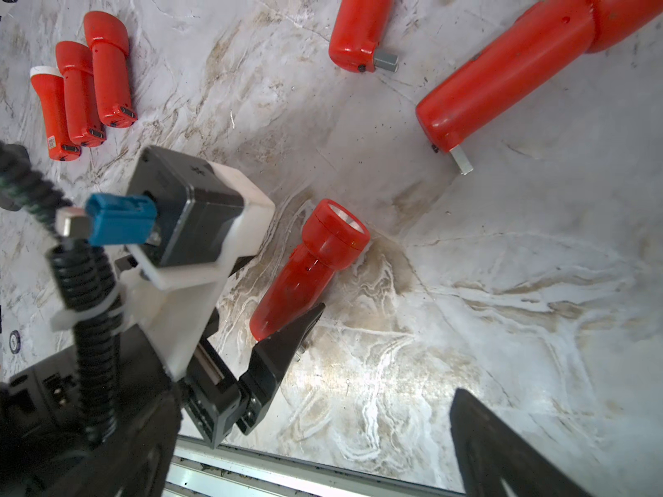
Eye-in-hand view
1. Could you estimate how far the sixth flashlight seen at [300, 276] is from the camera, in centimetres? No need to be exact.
roughly 21 cm
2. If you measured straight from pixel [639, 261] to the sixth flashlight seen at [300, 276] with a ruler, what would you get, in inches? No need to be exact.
roughly 8 in
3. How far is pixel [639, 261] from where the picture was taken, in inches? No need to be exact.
roughly 7 in
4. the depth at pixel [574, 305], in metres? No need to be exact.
roughly 0.18 m
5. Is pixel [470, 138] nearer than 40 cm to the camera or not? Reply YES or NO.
YES
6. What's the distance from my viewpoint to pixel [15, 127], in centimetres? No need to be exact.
roughly 49 cm
